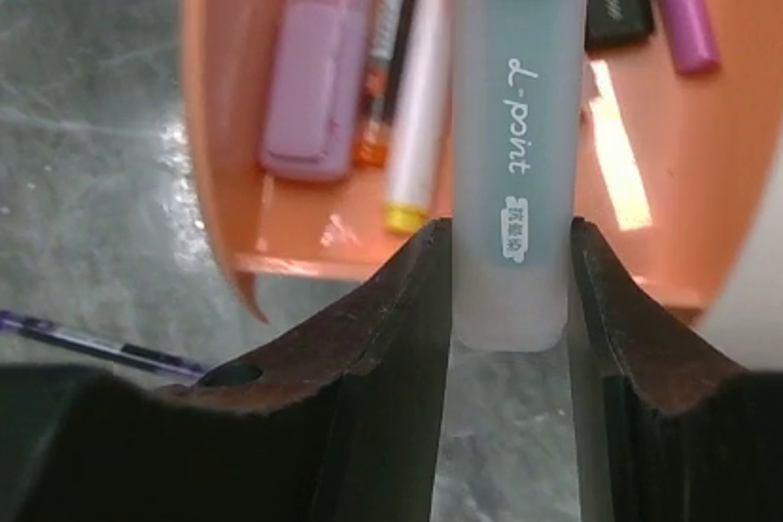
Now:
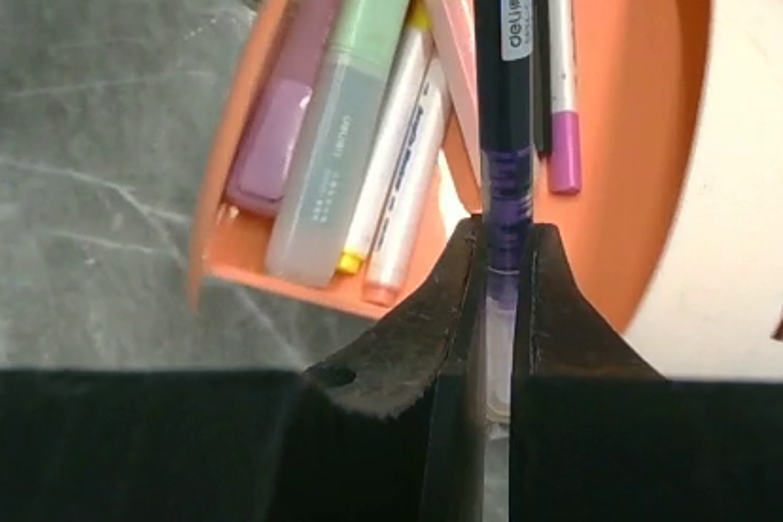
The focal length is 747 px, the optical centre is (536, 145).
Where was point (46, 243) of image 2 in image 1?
[157, 210]
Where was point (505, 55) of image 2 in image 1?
moved
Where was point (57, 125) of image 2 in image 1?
[151, 89]
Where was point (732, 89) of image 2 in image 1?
out of view
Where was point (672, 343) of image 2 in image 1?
out of view
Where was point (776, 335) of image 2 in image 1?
out of view
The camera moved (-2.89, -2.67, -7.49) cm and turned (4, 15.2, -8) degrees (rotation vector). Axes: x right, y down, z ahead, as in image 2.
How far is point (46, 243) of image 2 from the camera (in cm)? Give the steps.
Match in image 1: (157, 210)
Lens distortion: small
Corrected for the turn = (157, 210) rotated by (-4, -15.2, 8) degrees = (-154, 201)
Parallax in x = -154 − 46 = -200 px
Pixels from centre = -154 − 536 = -690 px
Depth = (focal length × move right − pixels from centre × move ahead) ÷ parallax = (747 × (-2.89) − (-690) × (-7.49)) ÷ (-200) = (-2158.83 − 5168.1) ÷ (-200) = -7326.93 ÷ (-200) = 36.6 cm
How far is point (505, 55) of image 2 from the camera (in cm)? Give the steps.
Match in image 1: it moved, so can't triangulate
Estimated depth ≈ 12.1 cm
